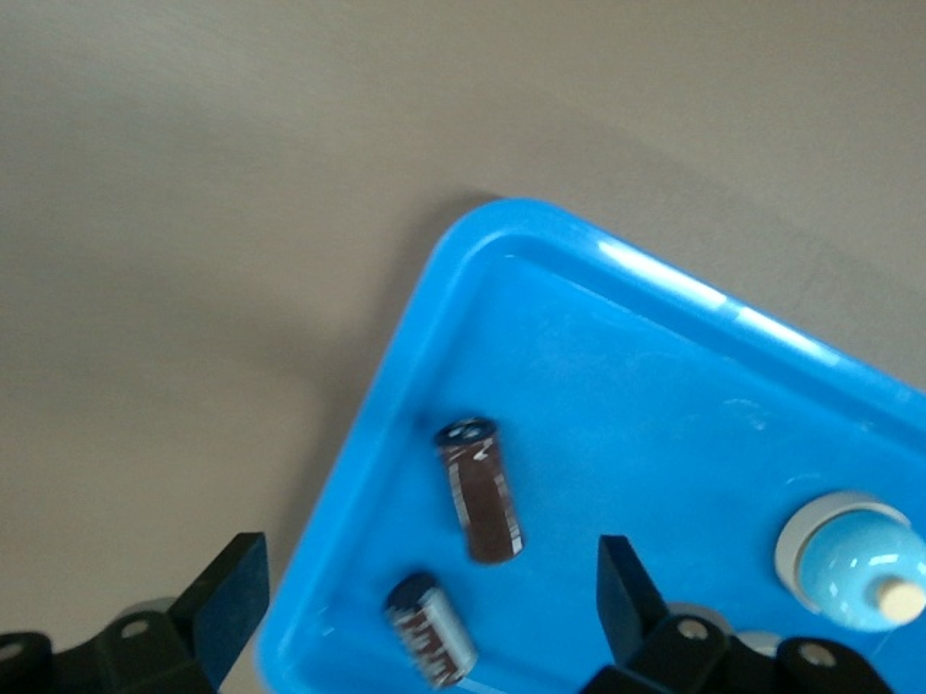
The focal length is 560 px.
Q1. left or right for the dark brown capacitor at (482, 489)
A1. right

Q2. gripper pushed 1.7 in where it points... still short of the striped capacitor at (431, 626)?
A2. yes

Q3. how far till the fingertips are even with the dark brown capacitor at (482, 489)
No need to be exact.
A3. about 8 cm

